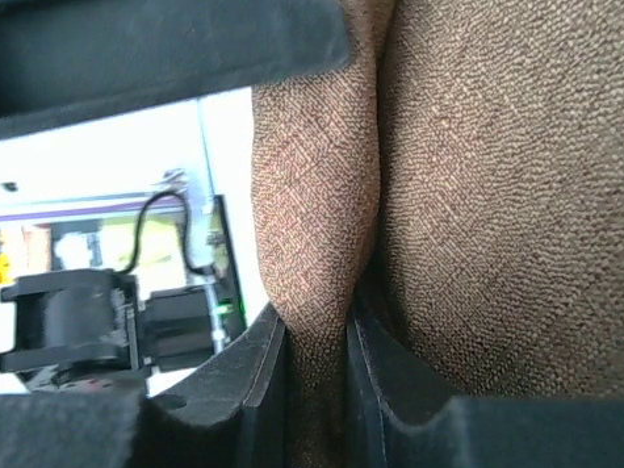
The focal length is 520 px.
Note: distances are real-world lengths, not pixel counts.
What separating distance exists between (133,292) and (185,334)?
0.051 metres

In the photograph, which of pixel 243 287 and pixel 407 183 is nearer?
pixel 407 183

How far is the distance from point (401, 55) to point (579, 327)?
69mm

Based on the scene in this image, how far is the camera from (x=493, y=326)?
0.097m

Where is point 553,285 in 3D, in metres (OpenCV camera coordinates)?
(0.040, 0.009, 0.083)

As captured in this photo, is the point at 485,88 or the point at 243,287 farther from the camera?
the point at 243,287

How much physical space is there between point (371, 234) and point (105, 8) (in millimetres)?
71

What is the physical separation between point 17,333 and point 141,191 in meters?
0.420

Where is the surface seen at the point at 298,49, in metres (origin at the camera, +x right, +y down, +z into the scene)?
(-0.003, -0.036, 0.100)

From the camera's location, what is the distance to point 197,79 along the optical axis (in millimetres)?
100

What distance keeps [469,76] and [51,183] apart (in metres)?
0.707

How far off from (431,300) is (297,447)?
4.5 centimetres

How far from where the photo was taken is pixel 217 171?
42.4 centimetres

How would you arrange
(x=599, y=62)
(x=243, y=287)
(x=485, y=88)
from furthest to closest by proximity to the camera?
1. (x=243, y=287)
2. (x=485, y=88)
3. (x=599, y=62)

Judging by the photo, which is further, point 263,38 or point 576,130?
point 263,38

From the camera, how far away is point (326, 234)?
11.3cm

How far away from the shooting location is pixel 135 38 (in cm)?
9.9

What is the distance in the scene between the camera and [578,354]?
8.1cm

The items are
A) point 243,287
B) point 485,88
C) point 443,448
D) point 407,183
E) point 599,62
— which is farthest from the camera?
point 243,287

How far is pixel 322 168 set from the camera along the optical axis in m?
0.111

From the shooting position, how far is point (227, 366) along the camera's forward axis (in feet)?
0.298

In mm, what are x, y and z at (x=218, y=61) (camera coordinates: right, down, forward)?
(-18, -33, 100)

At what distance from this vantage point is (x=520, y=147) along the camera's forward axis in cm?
8.8
